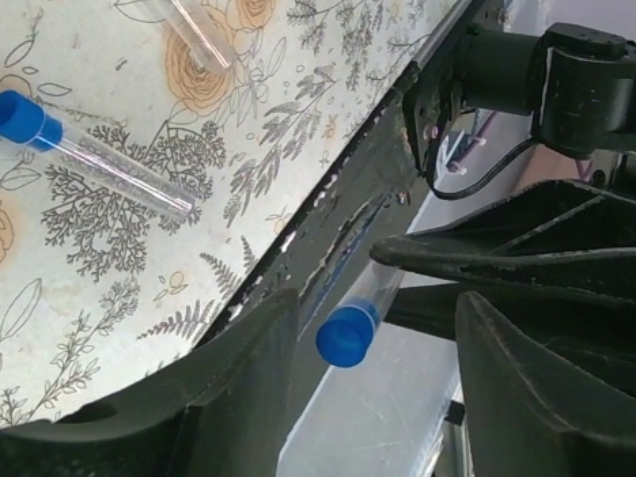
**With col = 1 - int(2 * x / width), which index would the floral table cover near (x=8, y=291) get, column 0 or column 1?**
column 1

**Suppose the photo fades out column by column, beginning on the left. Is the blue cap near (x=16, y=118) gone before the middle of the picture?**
yes

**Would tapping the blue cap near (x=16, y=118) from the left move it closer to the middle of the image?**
yes

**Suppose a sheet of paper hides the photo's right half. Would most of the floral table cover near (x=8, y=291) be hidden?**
no

